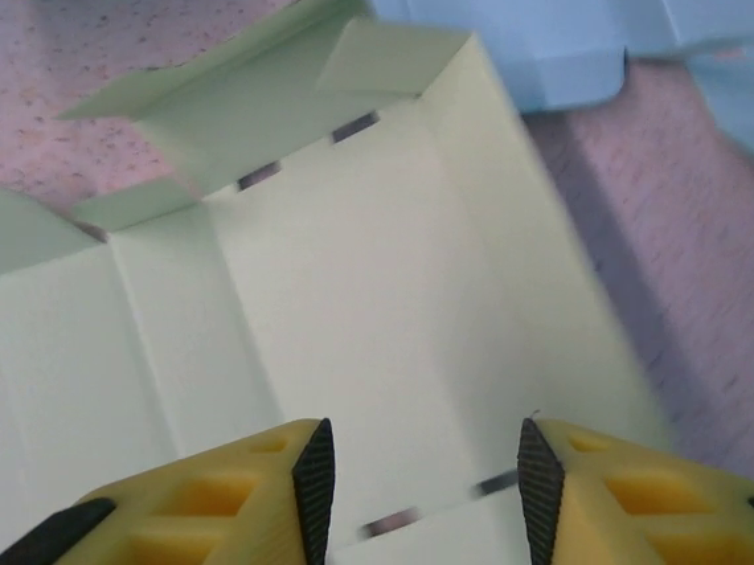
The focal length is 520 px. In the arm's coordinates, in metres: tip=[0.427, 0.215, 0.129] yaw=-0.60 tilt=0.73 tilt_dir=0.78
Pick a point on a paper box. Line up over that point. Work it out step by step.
Paper box: at (398, 287)
Spot straight below the gripper: (379, 416)
Error right in the picture: about 0.008 m
Error up in the picture: about 0.053 m
Picture right, in the arm's axes = (cos(yaw), sin(yaw)) = (cos(-0.60), sin(-0.60)) = (0.825, -0.565)
Picture up, in the arm's axes = (-sin(yaw), cos(yaw)) = (0.565, 0.825)
Move = error right * picture right + error up * picture up = 0.008 * (0.825, -0.565) + 0.053 * (0.565, 0.825) = (0.037, 0.039) m
Target = tip + move = (0.427, 0.215) + (0.037, 0.039) = (0.464, 0.254) m
Length of the move = sqrt(0.037^2 + 0.039^2) = 0.054 m
Lined up already (within 0.02 m)? 0.054 >= 0.02, so no
